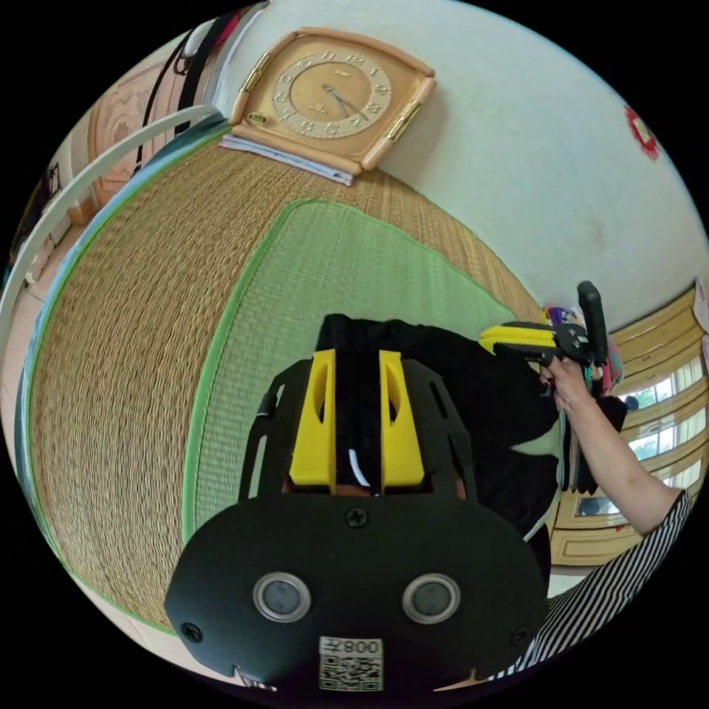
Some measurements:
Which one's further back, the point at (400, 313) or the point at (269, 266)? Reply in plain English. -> The point at (400, 313).
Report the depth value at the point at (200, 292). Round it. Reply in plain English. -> It's roughly 6 inches from the lens.
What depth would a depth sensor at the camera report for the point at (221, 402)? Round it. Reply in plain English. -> Its depth is about 6 inches.
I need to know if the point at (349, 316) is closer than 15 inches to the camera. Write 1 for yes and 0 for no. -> 1
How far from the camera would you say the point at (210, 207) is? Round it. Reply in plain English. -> Roughly 7 inches from the viewpoint.
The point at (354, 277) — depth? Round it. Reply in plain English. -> The point at (354, 277) sits about 10 inches away.
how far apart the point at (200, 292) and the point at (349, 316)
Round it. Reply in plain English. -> The distance is about 6 inches.
